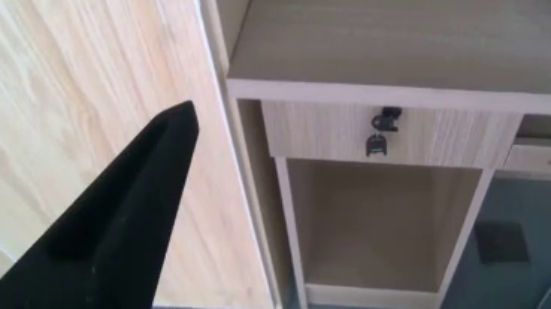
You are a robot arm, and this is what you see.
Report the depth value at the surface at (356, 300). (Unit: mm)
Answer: The surface at (356, 300) sits about 1020 mm away.
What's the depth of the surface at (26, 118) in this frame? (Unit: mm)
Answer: I'd say 606 mm.
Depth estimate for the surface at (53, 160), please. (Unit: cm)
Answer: 66.8 cm.
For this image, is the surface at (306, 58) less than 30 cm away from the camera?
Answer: nope
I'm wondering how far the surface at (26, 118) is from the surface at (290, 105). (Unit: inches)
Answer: approx 12.5 in
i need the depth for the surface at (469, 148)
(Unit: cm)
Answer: Close to 55.1 cm.
